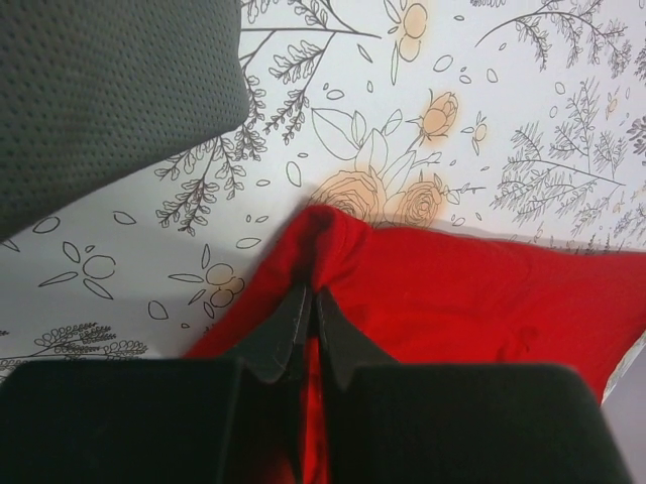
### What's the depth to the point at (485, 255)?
Around 0.214 m.

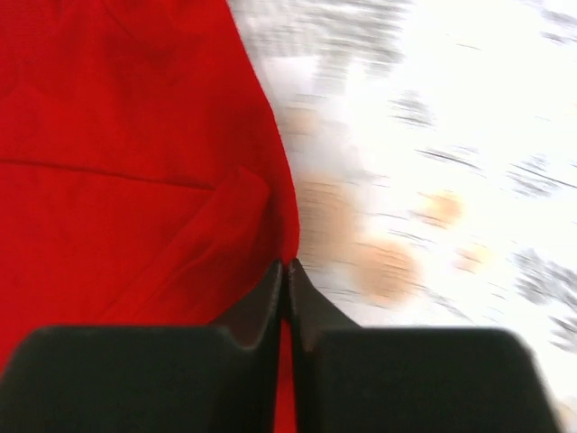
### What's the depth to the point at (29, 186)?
Around 0.143 m.

